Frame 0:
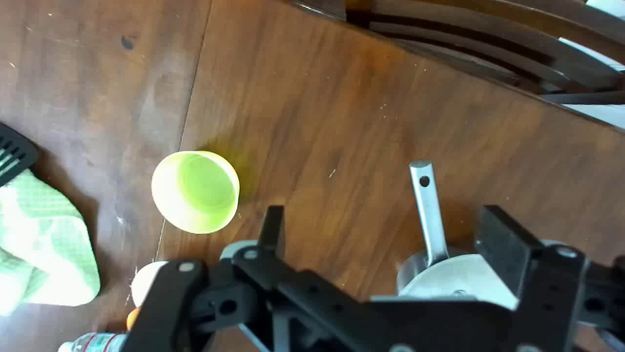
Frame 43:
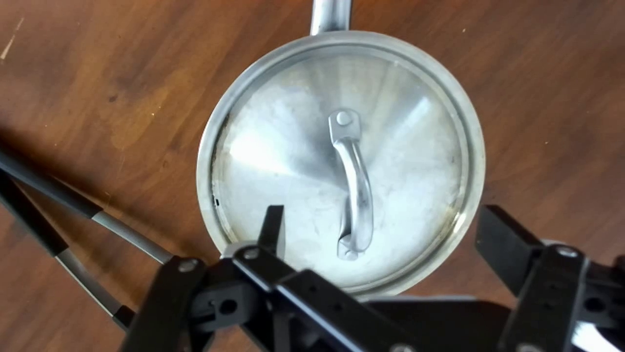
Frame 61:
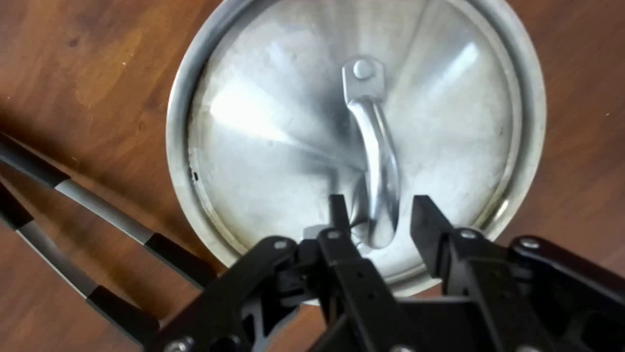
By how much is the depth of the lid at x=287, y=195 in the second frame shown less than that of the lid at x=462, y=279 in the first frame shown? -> 20.1 cm
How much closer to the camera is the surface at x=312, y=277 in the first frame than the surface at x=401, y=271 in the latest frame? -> 11.9 cm
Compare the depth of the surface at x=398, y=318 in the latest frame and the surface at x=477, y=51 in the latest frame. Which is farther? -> The surface at x=477, y=51 in the latest frame
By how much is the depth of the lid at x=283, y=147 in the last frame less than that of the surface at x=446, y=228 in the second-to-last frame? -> 7.7 cm
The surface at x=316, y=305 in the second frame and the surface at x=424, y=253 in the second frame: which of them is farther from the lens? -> The surface at x=424, y=253 in the second frame
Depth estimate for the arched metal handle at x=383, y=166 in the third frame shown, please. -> Approx. 15.1 cm
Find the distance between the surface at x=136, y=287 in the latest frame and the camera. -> Approx. 32.6 cm
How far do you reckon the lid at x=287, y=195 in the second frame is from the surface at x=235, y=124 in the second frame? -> Approx. 5.5 cm
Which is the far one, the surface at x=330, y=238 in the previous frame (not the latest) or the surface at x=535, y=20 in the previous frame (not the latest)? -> The surface at x=535, y=20 in the previous frame (not the latest)
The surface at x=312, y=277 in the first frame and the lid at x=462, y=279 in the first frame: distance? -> Approx. 39.1 cm
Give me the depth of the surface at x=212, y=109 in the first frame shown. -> Approx. 48.6 cm
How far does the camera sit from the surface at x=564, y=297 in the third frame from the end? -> Approx. 8.7 cm
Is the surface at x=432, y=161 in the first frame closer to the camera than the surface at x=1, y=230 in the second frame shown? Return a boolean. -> False
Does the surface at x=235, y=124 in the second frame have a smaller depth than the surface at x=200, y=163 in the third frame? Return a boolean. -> False
